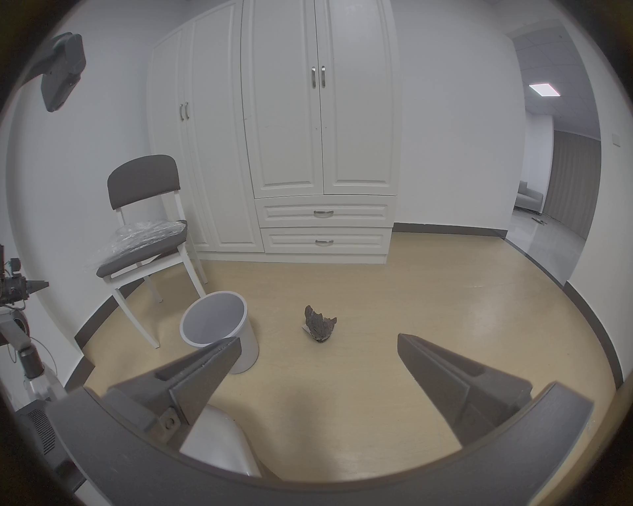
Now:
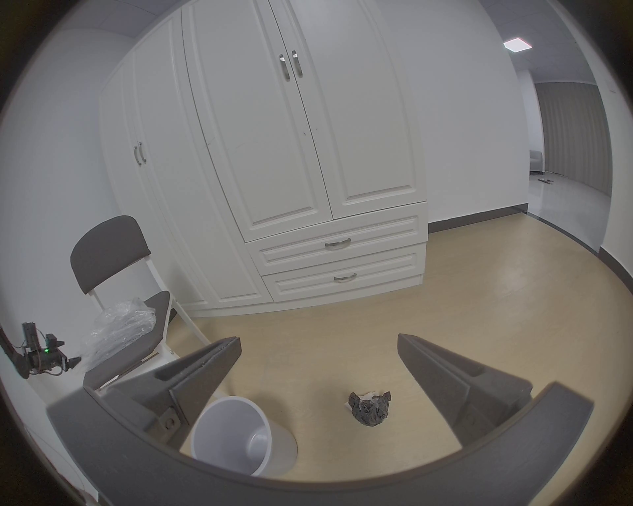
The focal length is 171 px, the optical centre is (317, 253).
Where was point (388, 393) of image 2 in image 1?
[335, 318]
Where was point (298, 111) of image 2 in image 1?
[316, 112]
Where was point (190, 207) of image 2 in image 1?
[217, 162]
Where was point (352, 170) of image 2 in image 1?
[344, 161]
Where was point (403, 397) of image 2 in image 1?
[348, 331]
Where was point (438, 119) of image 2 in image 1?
[435, 138]
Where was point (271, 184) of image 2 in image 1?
[285, 159]
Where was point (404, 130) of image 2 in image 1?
[388, 140]
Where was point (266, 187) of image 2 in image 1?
[281, 160]
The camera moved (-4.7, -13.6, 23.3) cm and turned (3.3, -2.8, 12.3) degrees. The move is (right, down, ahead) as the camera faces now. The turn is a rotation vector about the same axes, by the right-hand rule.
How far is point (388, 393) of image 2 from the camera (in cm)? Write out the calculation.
Match in image 1: (335, 318)
Lens distortion: too large to triangulate
Estimated depth ~ 38.0 cm
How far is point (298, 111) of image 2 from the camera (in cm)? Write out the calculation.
Match in image 1: (316, 112)
Lens distortion: too large to triangulate
Estimated depth ~ 48.3 cm
